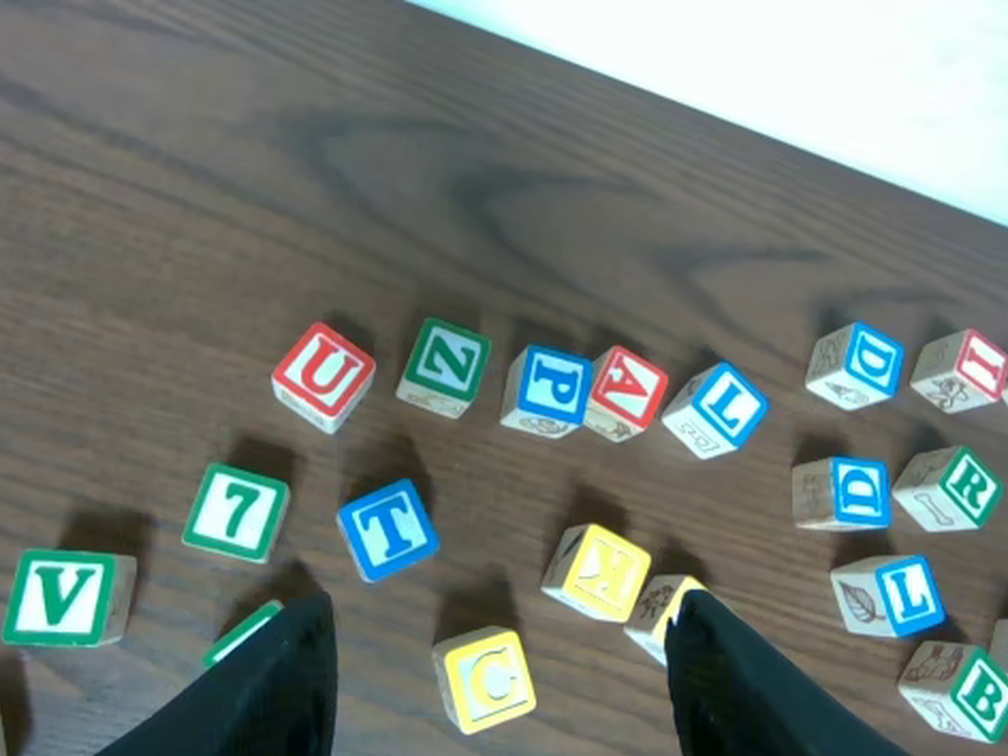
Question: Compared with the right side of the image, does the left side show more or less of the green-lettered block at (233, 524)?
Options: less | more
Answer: more

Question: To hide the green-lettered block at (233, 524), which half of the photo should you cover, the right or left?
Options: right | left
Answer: left

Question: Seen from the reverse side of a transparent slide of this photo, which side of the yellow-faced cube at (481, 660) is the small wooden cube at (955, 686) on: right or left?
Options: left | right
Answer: left

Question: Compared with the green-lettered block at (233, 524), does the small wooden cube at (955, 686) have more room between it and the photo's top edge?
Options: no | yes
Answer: yes

